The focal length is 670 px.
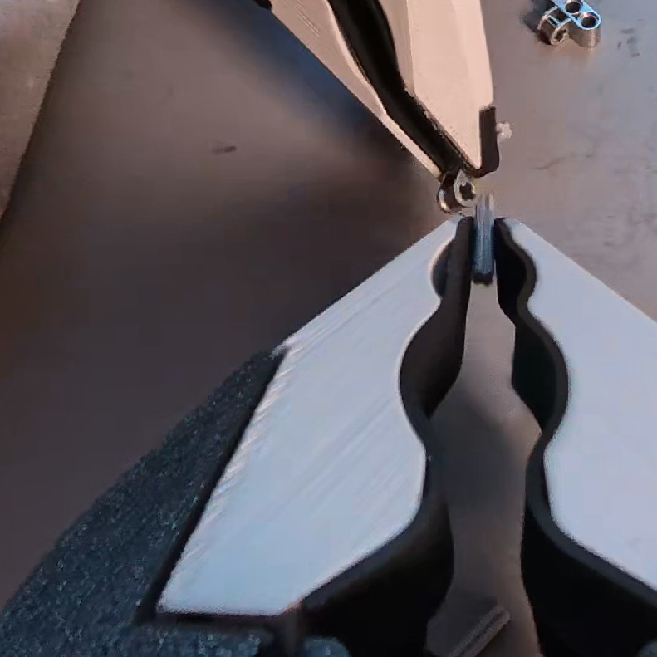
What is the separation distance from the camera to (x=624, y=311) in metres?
0.097

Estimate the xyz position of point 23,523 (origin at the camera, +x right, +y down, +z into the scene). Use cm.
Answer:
(-7.4, 5.0, 20.3)

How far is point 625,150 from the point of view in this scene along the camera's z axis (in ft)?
0.591

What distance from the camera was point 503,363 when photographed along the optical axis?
0.172 metres

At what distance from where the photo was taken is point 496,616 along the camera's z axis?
15.0cm

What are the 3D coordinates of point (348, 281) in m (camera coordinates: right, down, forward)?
(0.008, -0.014, 0.196)

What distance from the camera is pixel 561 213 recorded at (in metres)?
0.181

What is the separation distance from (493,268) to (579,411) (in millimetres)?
48

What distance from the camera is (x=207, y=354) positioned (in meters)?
0.202

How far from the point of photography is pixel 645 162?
17.7 centimetres

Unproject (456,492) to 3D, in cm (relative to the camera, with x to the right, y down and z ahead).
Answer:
(3.3, 4.1, 16.6)

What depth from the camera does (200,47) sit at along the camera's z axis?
0.804 ft

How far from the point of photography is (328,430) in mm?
87

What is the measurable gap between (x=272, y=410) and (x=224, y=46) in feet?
0.614
